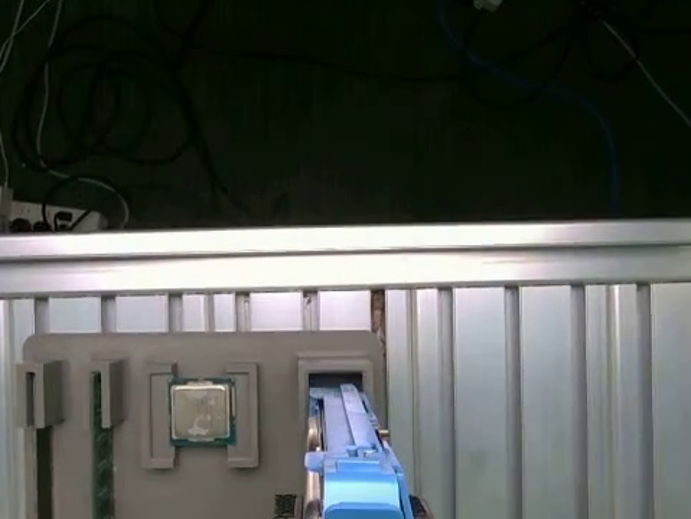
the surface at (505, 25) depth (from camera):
48.1 in
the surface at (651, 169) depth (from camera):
48.3 in
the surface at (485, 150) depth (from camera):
47.5 in
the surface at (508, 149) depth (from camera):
47.6 in
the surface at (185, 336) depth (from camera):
12.7 in
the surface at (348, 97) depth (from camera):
47.0 in
